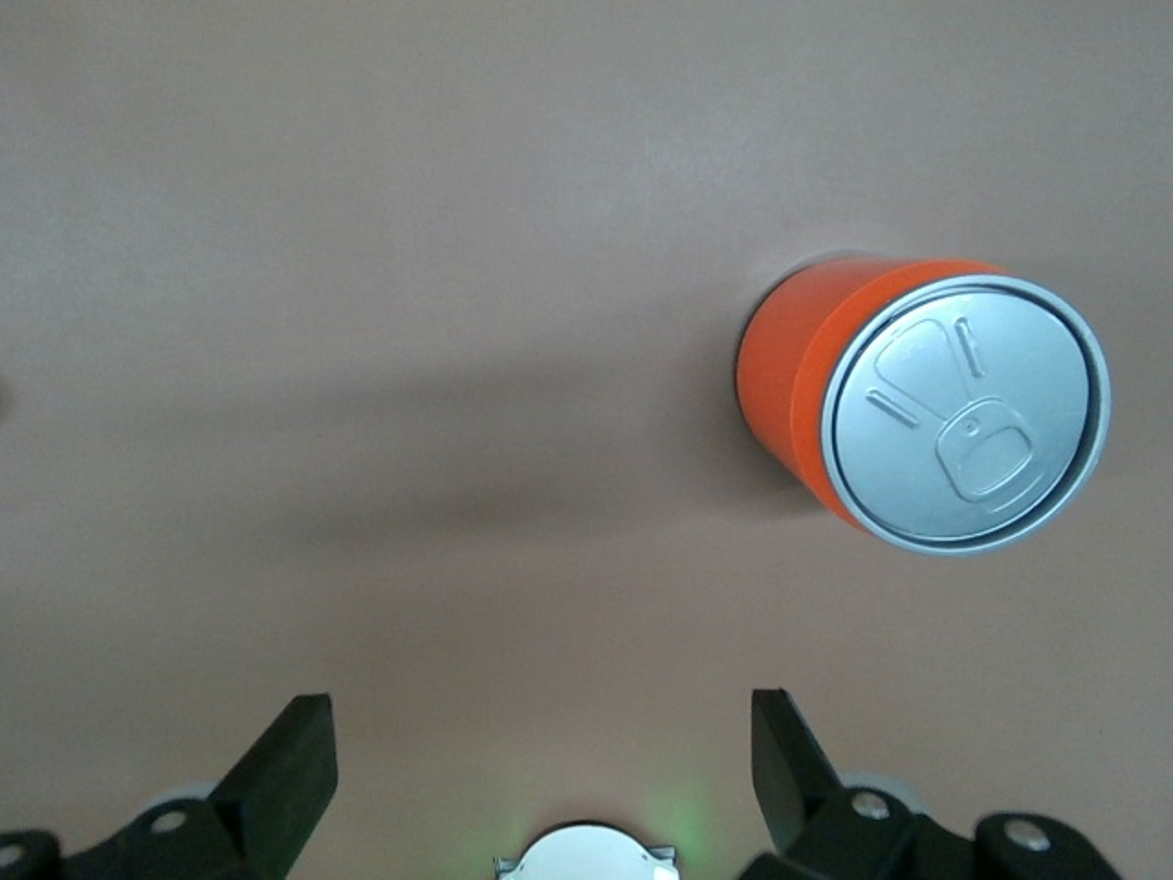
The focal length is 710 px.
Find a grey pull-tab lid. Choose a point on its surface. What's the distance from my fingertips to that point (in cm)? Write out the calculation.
Where the fingertips would meet: pixel (544, 701), depth: about 16.4 cm
Grey pull-tab lid: pixel (966, 407), depth: about 40.0 cm
Ahead = object depth - fingertip depth = 40.0 - 16.4 = 23.6 cm
Right of the fingertips: about 22.4 cm
Down from the fingertips: about -8.0 cm
Total distance = sqrt(ahead^2 + right^2 + down^2) = sqrt(23.6^2 + 22.4^2 + (-8.0)^2) = 33.5 cm
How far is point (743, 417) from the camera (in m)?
0.605
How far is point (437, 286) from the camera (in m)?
0.582
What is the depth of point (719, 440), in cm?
61.5
